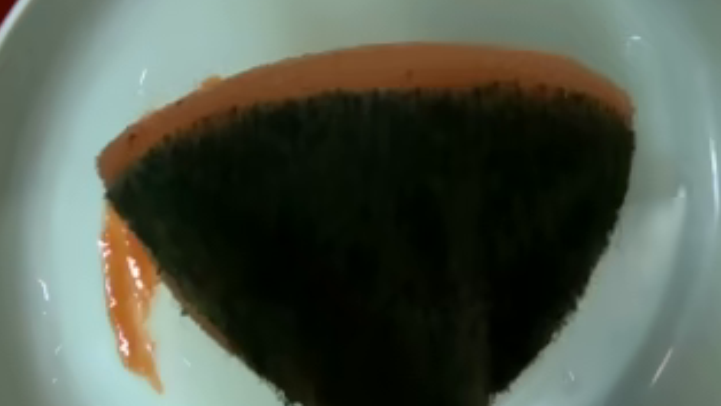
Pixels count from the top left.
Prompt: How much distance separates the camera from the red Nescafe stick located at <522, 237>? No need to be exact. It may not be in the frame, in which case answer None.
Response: None

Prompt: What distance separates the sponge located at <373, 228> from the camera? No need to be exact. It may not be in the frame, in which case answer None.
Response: 73 millimetres.

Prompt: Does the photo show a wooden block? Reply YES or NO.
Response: NO.

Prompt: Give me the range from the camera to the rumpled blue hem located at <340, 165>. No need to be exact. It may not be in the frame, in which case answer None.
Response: None

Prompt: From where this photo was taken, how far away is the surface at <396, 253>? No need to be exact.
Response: 73 millimetres.

